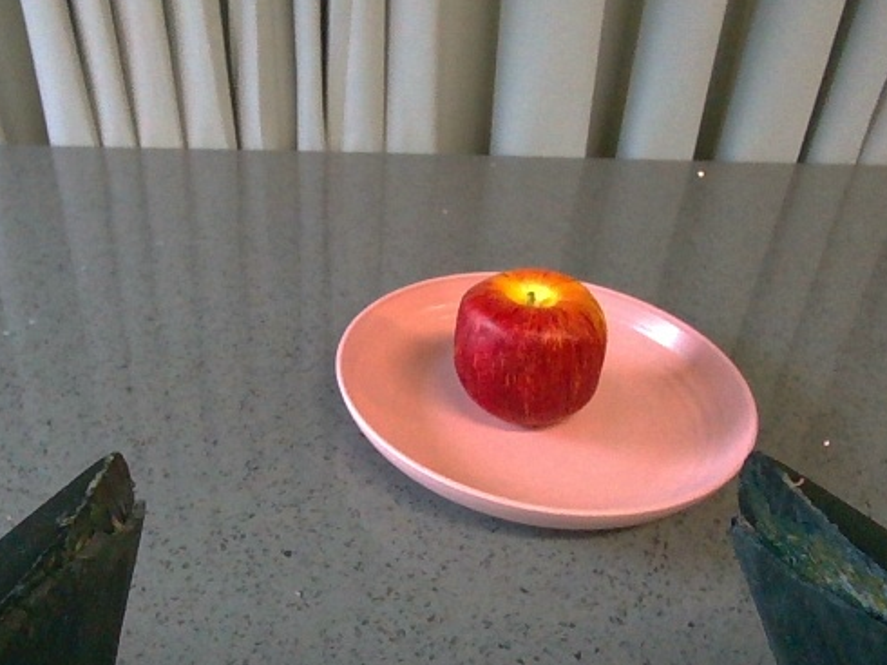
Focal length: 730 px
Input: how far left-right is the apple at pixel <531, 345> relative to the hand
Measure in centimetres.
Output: 6.4 centimetres to the right
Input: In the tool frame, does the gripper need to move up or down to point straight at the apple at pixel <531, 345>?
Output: down
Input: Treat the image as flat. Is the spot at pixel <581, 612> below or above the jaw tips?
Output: below
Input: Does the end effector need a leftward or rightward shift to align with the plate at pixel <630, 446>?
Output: right
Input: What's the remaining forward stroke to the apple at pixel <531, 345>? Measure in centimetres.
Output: about 17.8 centimetres
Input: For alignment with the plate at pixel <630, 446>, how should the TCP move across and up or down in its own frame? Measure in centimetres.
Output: 11.6 centimetres to the right; 14.8 centimetres down
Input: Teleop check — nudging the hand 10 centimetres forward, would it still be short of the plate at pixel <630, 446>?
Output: yes
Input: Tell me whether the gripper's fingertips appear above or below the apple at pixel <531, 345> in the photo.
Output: below
